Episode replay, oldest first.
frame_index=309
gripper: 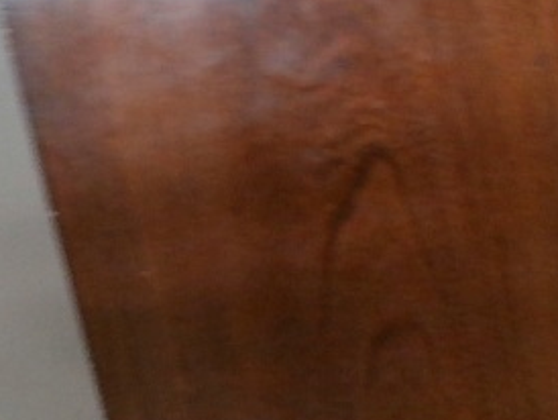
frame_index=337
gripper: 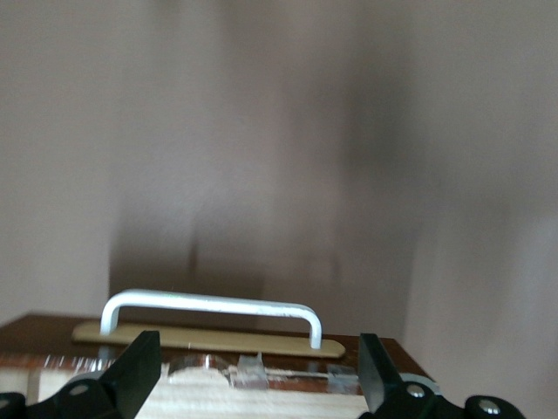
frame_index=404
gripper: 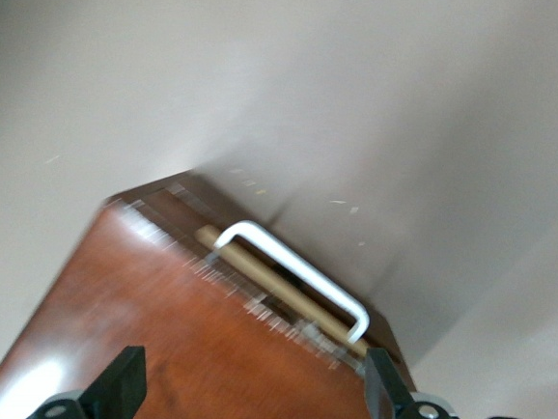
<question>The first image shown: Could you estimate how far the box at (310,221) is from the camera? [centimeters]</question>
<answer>38.1 centimetres</answer>
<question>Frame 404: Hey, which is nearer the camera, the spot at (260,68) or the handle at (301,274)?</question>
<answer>the handle at (301,274)</answer>
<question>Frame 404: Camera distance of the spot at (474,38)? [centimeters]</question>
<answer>44.3 centimetres</answer>
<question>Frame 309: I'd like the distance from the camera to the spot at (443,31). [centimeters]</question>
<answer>36.5 centimetres</answer>
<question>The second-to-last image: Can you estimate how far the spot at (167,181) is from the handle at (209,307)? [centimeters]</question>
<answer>17.8 centimetres</answer>
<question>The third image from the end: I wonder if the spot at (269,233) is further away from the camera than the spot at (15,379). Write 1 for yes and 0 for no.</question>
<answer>0</answer>
